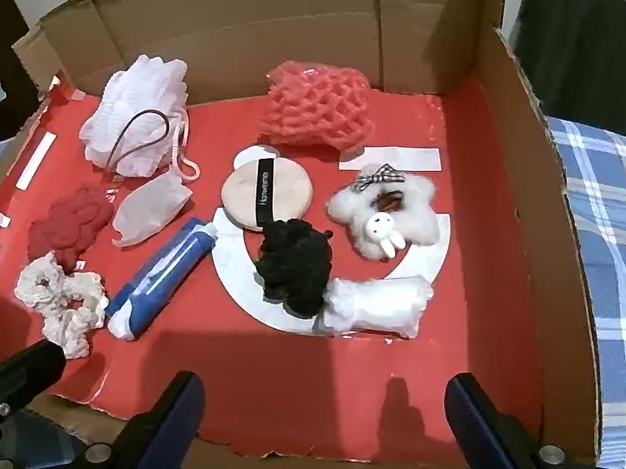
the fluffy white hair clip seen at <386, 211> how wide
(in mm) About 56 mm.
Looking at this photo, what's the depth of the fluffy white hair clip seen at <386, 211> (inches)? 7.5 in from the camera.
